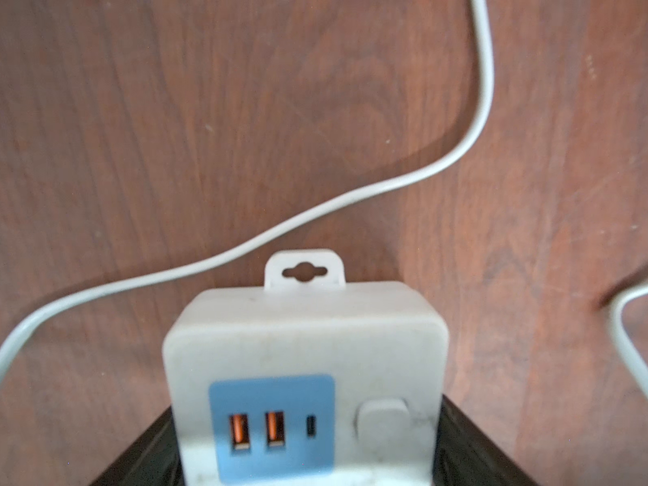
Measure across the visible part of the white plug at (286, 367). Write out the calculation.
Physical size ~ 6.9 cm
Opposite edges: (165, 367), (444, 367)
Size in pixels = 444 - 165 = 279 px
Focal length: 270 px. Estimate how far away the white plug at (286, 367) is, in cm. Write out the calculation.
Depth = focal length * physical size / size in pixels = 270 * 6.9 / 279 = 6.7 cm
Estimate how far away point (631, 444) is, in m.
0.127
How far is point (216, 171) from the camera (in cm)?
8.6
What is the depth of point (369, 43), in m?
0.080
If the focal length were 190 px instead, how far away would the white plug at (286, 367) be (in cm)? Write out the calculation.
Depth = focal length * physical size / size in pixels = 190 * 6.9 / 279 = 4.7 cm
